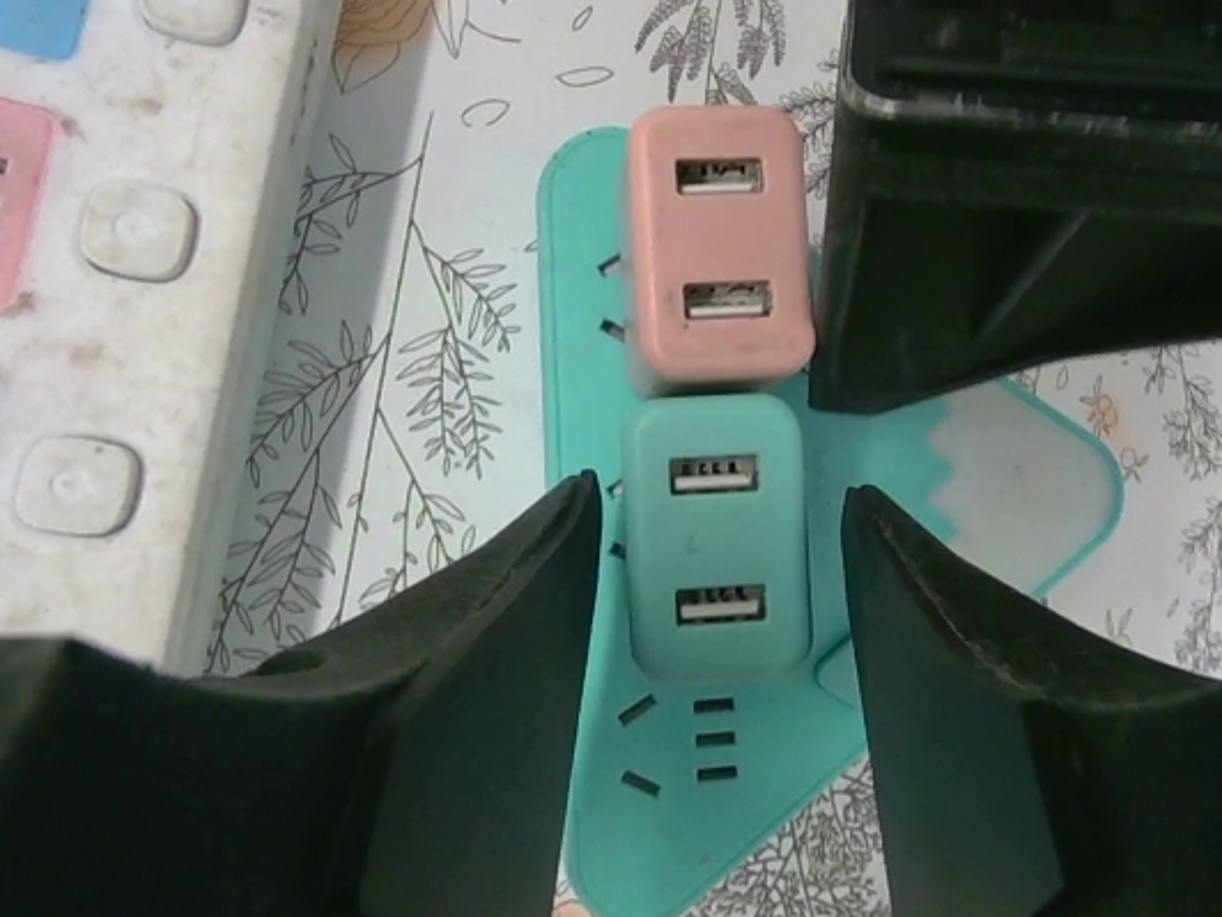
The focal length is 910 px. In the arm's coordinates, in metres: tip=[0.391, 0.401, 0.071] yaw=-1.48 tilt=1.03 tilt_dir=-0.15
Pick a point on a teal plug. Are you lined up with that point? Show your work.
Teal plug: pixel (715, 538)
Spot straight below the gripper: (719, 503)
Gap right in the picture ≈ -0.010 m
Gap up in the picture ≈ -0.005 m
Picture right, in the arm's axes = (cos(yaw), sin(yaw)) = (cos(-1.48), sin(-1.48)) = (0.091, -0.996)
Picture up, in the arm's axes = (-sin(yaw), cos(yaw)) = (0.996, 0.091)
Move = gap right * picture right + gap up * picture up = -0.010 * (0.091, -0.996) + (-0.005) * (0.996, 0.091) = (-0.006, 0.010) m
Target = tip + move = (0.391, 0.401) + (-0.006, 0.010) = (0.385, 0.411) m
Distance to move = sqrt((-0.006)^2 + 0.010^2) = 0.012 m
Lined up (within 0.02 m)? 0.012 < 0.02, so yes
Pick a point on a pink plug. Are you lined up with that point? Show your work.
Pink plug: pixel (715, 253)
Spot straight below the gripper: (719, 503)
Gap right in the picture ≈ -0.010 m
Gap up in the picture ≈ 0.035 m
Picture right, in the arm's axes = (cos(yaw), sin(yaw)) = (cos(-1.48), sin(-1.48)) = (0.091, -0.996)
Picture up, in the arm's axes = (-sin(yaw), cos(yaw)) = (0.996, 0.091)
Move = gap right * picture right + gap up * picture up = -0.010 * (0.091, -0.996) + 0.035 * (0.996, 0.091) = (0.034, 0.013) m
Target = tip + move = (0.391, 0.401) + (0.034, 0.013) = (0.425, 0.414) m
Distance to move = sqrt(0.034^2 + 0.013^2) = 0.036 m
Lined up (within 0.02 m)? 0.036 >= 0.02, so no
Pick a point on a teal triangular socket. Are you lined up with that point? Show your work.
Teal triangular socket: pixel (690, 805)
Spot straight below the gripper: (719, 503)
Gap right in the picture ≈ 0.003 m
Gap up in the picture ≈ -0.056 m
Picture right, in the arm's axes = (cos(yaw), sin(yaw)) = (cos(-1.48), sin(-1.48)) = (0.091, -0.996)
Picture up, in the arm's axes = (-sin(yaw), cos(yaw)) = (0.996, 0.091)
Move = gap right * picture right + gap up * picture up = 0.003 * (0.091, -0.996) + (-0.056) * (0.996, 0.091) = (-0.056, -0.008) m
Target = tip + move = (0.391, 0.401) + (-0.056, -0.008) = (0.335, 0.393) m
Distance to move = sqrt((-0.056)^2 + (-0.008)^2) = 0.057 m
Lined up (within 0.02 m)? 0.057 >= 0.02, so no
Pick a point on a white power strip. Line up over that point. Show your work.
White power strip: pixel (132, 228)
Spot straight below the gripper: (719, 503)
Gap right in the picture ≈ -0.093 m
Gap up in the picture ≈ 0.044 m
Picture right, in the arm's axes = (cos(yaw), sin(yaw)) = (cos(-1.48), sin(-1.48)) = (0.091, -0.996)
Picture up, in the arm's axes = (-sin(yaw), cos(yaw)) = (0.996, 0.091)
Move = gap right * picture right + gap up * picture up = -0.093 * (0.091, -0.996) + 0.044 * (0.996, 0.091) = (0.035, 0.097) m
Target = tip + move = (0.391, 0.401) + (0.035, 0.097) = (0.426, 0.498) m
Distance to move = sqrt(0.035^2 + 0.097^2) = 0.103 m
Already lined up (within 0.02 m)? 0.103 >= 0.02, so no
